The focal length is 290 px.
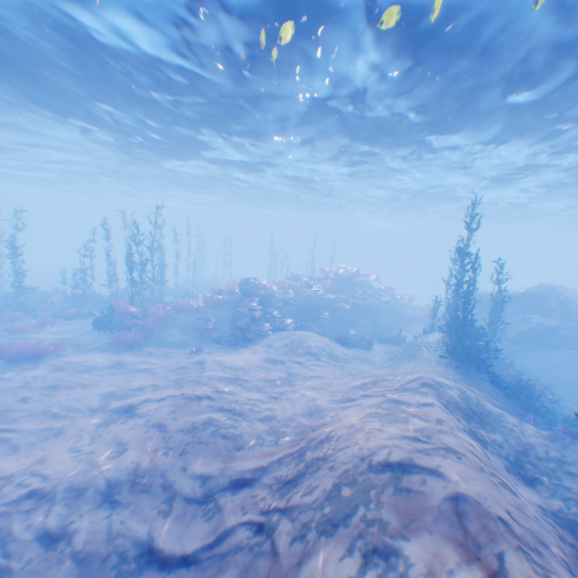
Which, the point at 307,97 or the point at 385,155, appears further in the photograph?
the point at 385,155

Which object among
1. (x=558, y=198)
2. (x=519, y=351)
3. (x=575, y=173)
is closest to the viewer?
(x=519, y=351)

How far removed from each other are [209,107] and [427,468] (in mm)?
16762

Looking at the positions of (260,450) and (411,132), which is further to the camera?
(411,132)

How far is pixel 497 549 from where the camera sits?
2883 millimetres

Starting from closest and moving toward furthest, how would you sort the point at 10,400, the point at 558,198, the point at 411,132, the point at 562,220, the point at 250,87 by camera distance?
the point at 10,400 → the point at 250,87 → the point at 411,132 → the point at 558,198 → the point at 562,220

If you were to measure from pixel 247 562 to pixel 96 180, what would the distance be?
44334mm

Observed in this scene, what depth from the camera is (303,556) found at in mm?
3471

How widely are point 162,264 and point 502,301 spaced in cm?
2345

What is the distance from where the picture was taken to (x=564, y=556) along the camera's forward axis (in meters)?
3.43

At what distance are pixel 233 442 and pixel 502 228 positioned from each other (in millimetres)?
64806

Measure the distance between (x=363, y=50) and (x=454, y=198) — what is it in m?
26.9

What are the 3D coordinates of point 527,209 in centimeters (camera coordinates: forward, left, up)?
(3497, -2890, 956)

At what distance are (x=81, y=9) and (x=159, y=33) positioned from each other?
2.16m

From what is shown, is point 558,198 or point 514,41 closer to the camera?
point 514,41

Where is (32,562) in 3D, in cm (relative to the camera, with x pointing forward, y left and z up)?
(465, 412, -439)

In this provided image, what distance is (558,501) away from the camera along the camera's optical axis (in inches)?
225

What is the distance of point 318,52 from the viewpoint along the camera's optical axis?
32.6 ft

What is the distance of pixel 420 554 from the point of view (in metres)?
3.00

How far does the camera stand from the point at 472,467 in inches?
163

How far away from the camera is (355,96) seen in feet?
41.0

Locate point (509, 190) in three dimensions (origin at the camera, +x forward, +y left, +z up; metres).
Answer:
(26.28, -20.08, 8.99)

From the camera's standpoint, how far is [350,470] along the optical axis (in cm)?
424
